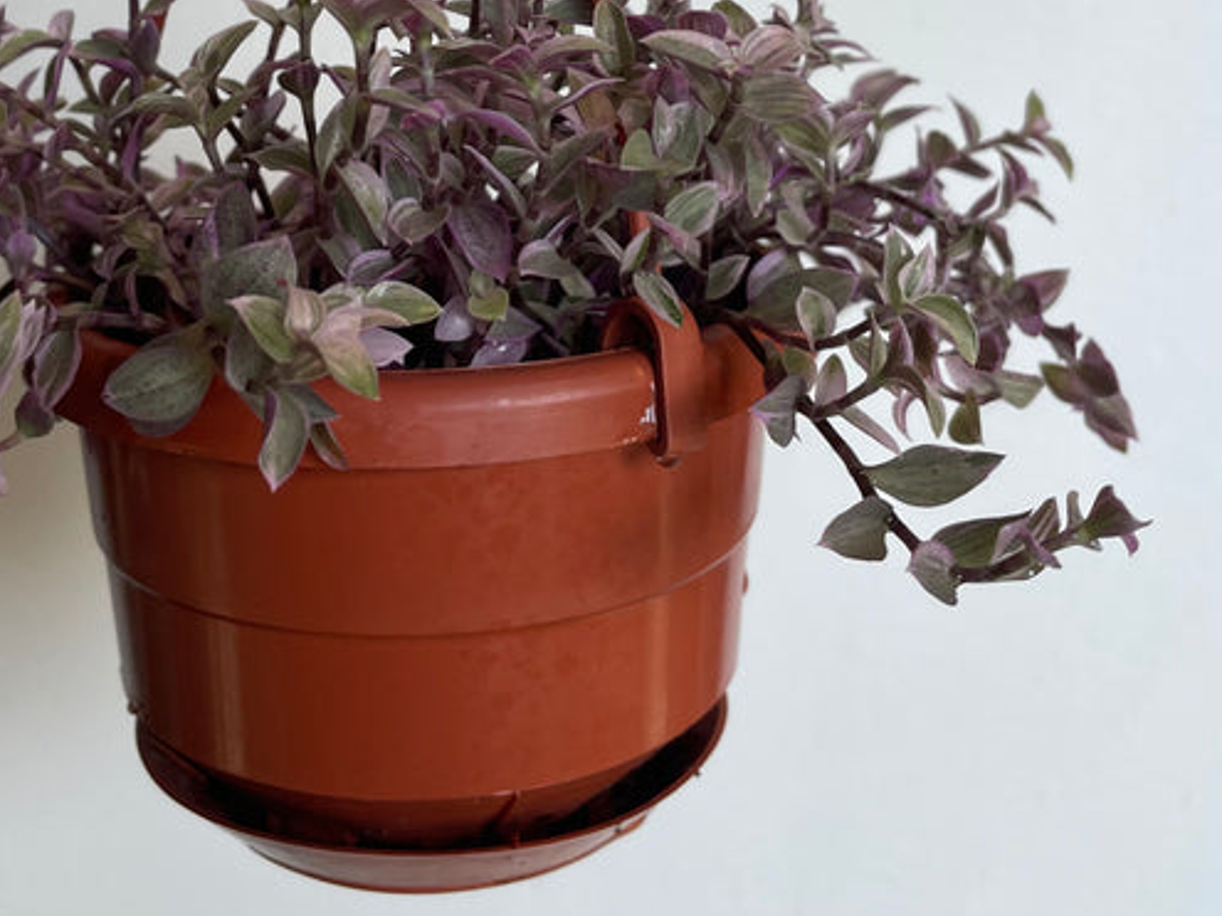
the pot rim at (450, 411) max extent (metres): 0.148
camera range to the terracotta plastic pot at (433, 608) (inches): 24.1
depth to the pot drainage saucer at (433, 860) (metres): 0.631
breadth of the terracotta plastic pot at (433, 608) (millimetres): 141
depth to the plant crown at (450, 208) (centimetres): 62.1
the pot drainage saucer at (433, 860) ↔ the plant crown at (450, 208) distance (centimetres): 14.9
